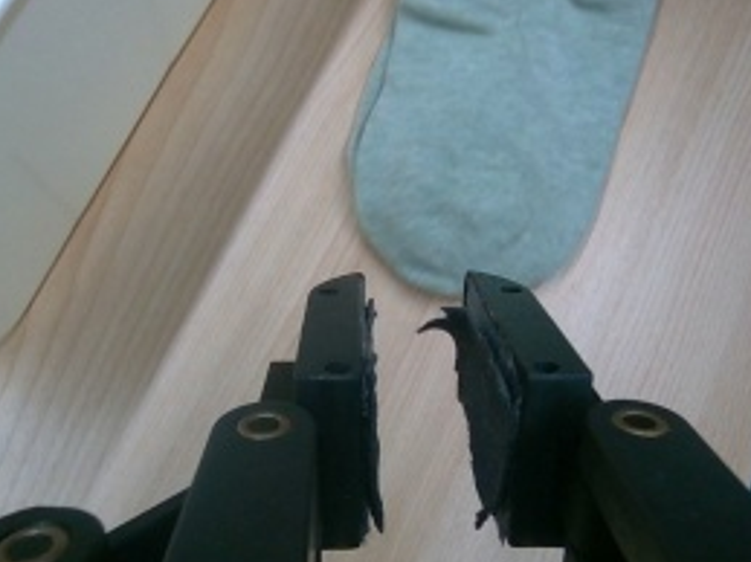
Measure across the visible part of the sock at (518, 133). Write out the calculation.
True span ≈ 8.1 cm
Edge pixels: (368, 89), (607, 159)
Span in the image = √((607 - 368)² + (159 - 89)²) = 249 px
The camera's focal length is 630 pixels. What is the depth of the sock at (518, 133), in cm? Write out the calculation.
Distance from the camera = focal length · true span / span in the image = 630 · 8.1 / 249 = 20.5 cm
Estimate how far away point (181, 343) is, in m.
0.183
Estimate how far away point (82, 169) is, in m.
0.172
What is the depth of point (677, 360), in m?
0.192
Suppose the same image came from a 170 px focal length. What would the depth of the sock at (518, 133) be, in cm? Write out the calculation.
Distance from the camera = focal length · true span / span in the image = 170 · 8.1 / 249 = 5.5 cm
